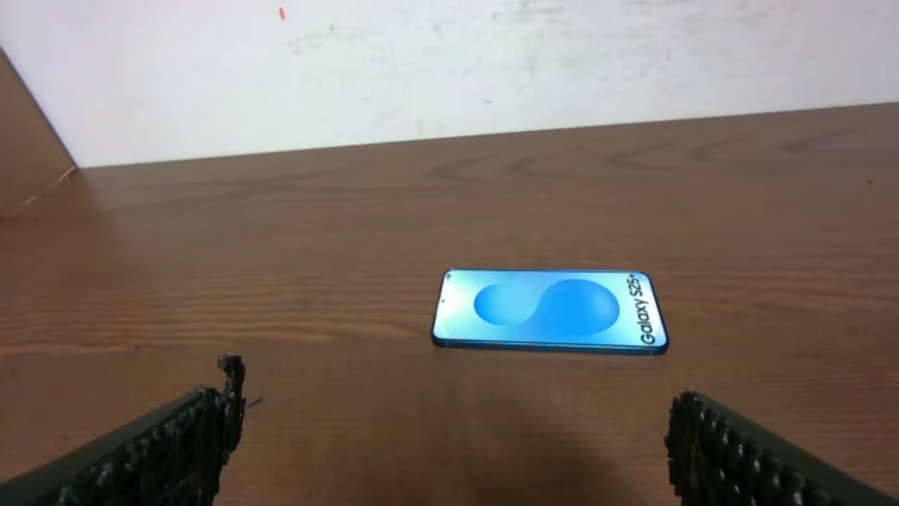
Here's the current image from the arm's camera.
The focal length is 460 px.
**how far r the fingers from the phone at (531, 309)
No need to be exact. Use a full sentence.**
The gap between the jaw tips and the phone at (531, 309) is about 24 cm.

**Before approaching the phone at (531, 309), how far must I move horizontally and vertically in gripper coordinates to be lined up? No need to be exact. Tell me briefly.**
Move 6 cm to the right and 11 cm down.

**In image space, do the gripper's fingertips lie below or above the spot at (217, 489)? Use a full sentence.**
In the photo, the gripper's fingertips are above the spot at (217, 489).

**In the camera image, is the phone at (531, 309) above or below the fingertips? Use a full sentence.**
The phone at (531, 309) appears above the fingertips in the camera image.

